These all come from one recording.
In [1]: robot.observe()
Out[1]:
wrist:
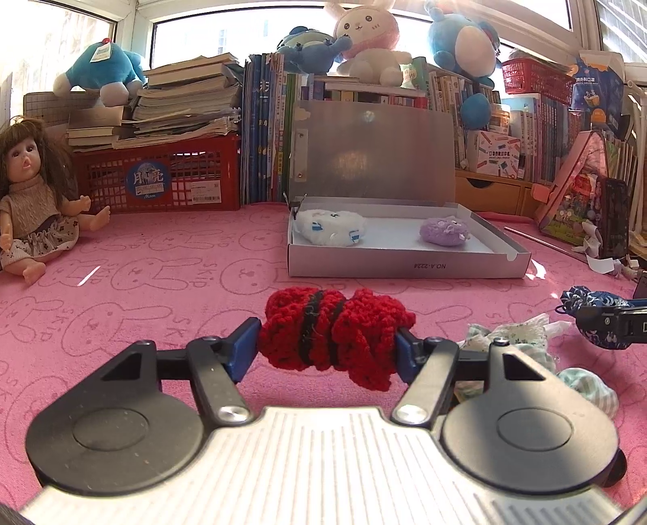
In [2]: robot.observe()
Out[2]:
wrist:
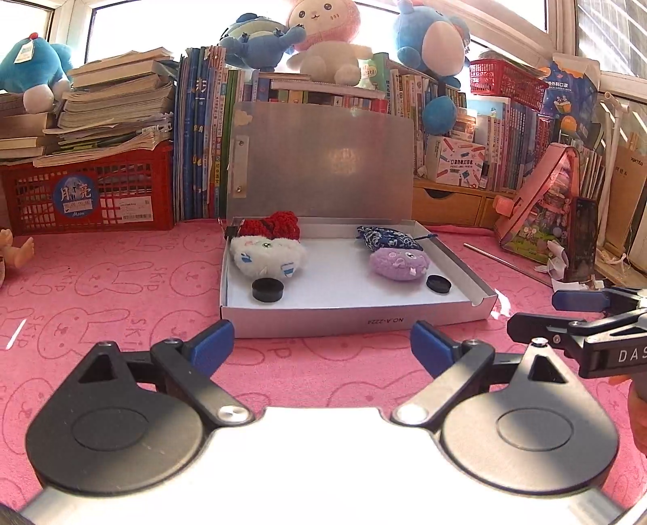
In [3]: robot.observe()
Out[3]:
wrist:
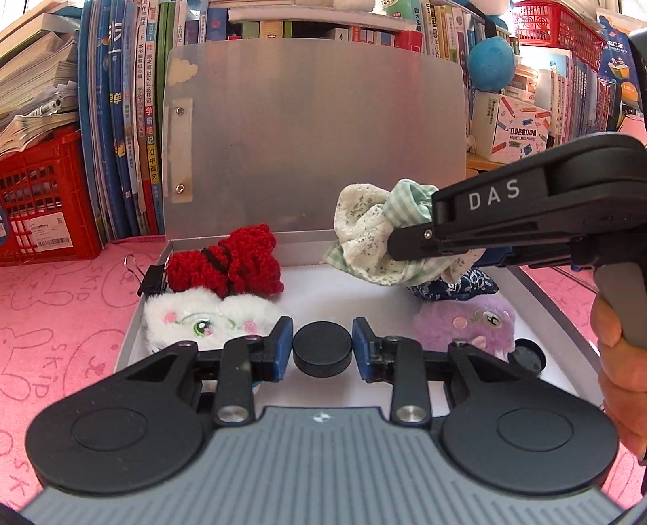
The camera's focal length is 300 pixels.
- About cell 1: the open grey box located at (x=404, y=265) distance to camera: 0.312 meters
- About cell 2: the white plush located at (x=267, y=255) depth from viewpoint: 0.328 meters
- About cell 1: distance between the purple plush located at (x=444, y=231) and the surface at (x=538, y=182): 0.462 meters
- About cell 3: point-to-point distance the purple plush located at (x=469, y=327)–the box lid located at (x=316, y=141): 0.214 meters
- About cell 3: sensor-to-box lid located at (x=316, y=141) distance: 0.280 meters
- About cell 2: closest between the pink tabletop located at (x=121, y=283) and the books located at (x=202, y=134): the pink tabletop
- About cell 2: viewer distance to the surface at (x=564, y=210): 0.456 meters
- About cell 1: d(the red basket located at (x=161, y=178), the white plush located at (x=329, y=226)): 0.370 meters
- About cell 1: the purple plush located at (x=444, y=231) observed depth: 0.390 meters
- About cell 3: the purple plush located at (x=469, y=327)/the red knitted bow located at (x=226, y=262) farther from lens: the red knitted bow
